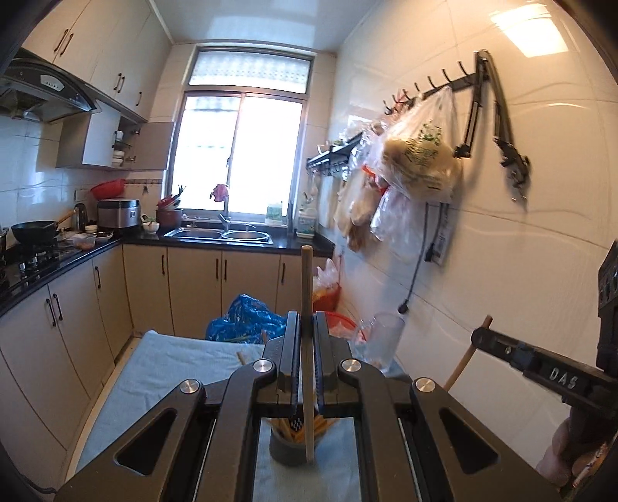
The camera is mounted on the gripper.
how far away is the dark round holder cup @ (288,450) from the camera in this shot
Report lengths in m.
0.255 meters
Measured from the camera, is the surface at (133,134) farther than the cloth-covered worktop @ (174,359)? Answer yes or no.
yes
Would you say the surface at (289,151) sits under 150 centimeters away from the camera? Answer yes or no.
no
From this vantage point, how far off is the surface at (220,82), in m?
1.619 meters
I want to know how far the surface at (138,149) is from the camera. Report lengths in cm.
148.5 centimeters
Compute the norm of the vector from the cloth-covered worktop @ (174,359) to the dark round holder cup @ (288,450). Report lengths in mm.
361 millimeters
